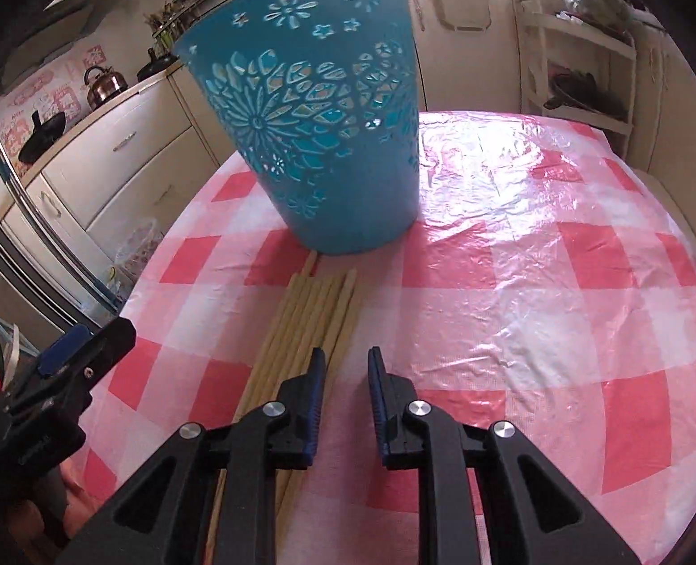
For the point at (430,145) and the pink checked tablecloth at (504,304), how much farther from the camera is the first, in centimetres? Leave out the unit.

11.6

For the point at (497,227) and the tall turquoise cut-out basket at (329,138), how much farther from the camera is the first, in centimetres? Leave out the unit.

4.9

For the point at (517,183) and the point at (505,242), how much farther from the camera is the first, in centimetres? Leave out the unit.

3.0

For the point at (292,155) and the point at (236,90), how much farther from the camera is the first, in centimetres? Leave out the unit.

2.9

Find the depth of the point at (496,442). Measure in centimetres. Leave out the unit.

5.9

